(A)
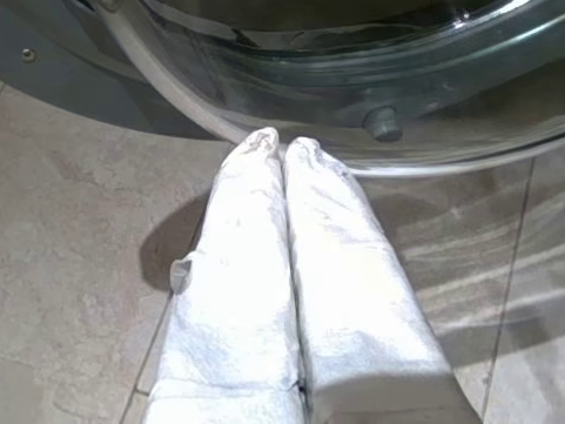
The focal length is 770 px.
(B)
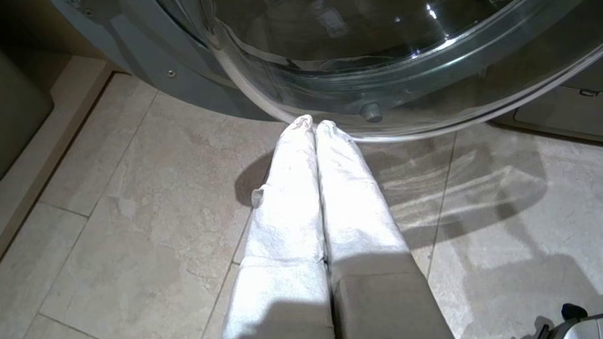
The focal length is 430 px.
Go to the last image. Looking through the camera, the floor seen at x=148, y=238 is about 83.5 centimeters away.
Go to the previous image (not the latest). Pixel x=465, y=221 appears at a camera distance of 82.7 centimeters.
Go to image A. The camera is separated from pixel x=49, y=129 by 94.2 centimeters.
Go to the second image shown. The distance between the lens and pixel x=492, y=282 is 72.0 centimeters.
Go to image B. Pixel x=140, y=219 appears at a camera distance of 85.4 centimeters.
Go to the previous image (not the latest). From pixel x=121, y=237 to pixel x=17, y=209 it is 14.1 centimeters.
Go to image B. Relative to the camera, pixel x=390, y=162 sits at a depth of 83.1 centimeters.
